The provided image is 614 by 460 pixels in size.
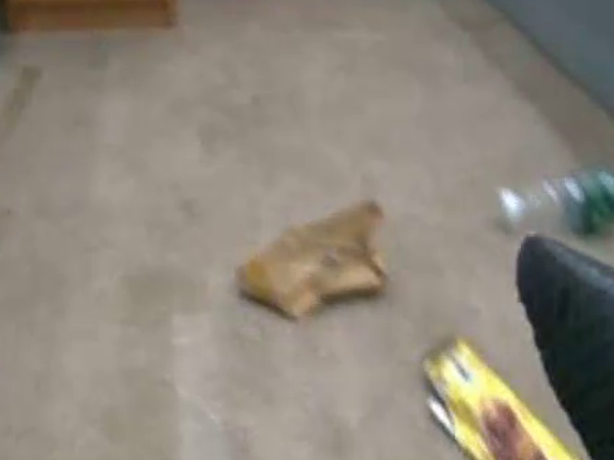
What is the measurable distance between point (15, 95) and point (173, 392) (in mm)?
760

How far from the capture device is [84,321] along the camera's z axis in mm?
755

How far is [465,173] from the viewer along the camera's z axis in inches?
43.24

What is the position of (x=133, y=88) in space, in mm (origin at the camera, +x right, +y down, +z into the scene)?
(-339, -210, 1283)

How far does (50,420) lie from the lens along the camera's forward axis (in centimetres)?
63.5

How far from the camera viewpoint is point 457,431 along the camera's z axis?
2.200ft

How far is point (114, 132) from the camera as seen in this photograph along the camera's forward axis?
113.1 centimetres

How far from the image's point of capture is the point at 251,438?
25.54 inches

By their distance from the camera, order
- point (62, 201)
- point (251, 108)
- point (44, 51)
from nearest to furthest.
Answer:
point (62, 201), point (251, 108), point (44, 51)

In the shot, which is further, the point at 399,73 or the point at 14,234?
the point at 399,73

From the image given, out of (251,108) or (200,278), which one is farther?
(251,108)

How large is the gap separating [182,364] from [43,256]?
0.259 m

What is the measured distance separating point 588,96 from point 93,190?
0.938 m

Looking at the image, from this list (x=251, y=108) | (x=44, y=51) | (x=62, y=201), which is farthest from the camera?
(x=44, y=51)

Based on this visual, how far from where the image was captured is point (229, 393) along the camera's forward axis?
0.693 m

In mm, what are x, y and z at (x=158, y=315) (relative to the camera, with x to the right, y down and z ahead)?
(-175, 76, 772)

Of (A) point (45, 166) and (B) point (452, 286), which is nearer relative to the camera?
(B) point (452, 286)

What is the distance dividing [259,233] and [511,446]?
396 millimetres

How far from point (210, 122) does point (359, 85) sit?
327mm

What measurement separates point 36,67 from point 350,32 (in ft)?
2.345

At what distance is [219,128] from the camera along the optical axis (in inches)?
46.31

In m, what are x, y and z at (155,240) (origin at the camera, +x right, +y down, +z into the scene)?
(-0.205, 0.010, 0.891)

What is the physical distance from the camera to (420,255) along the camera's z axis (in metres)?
0.914
